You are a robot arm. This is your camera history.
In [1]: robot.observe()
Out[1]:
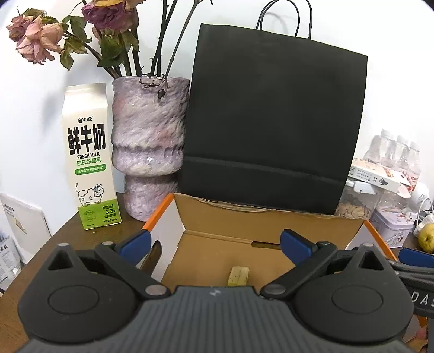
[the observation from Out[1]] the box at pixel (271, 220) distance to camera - 29.4 cm
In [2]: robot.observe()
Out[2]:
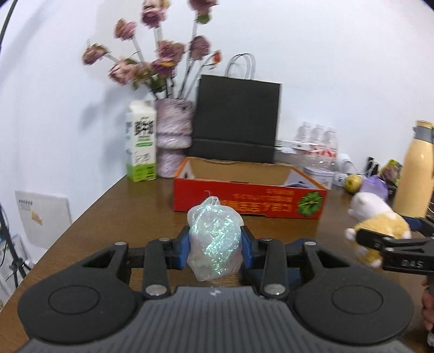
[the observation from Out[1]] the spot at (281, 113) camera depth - 25.5 cm
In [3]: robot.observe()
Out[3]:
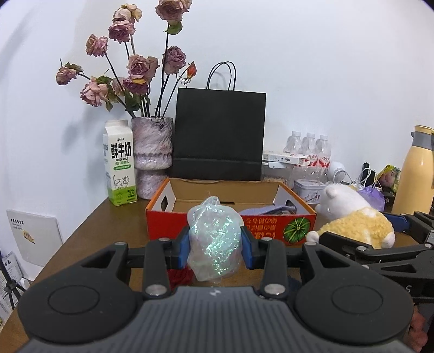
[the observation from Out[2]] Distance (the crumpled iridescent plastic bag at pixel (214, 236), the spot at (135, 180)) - 48.8 cm
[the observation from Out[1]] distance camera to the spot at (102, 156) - 26.9 cm
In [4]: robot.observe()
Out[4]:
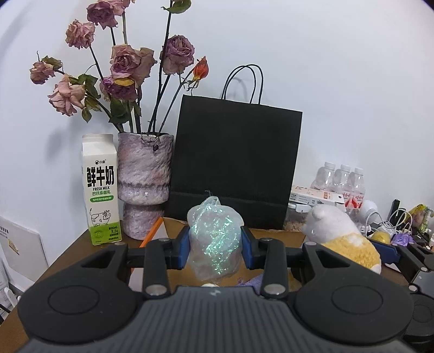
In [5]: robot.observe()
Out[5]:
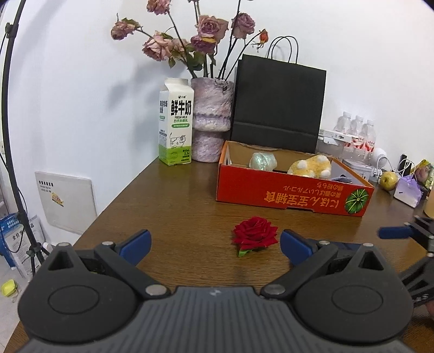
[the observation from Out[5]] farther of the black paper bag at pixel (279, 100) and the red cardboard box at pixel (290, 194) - the black paper bag
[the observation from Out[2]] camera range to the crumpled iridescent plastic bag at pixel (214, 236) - 13.0 cm
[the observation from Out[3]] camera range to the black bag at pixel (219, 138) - 56.1 cm
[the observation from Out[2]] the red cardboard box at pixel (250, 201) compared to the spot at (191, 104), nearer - the red cardboard box at pixel (250, 201)
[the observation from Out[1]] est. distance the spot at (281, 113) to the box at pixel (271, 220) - 15.5 cm
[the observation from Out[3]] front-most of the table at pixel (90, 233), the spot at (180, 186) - the table at pixel (90, 233)
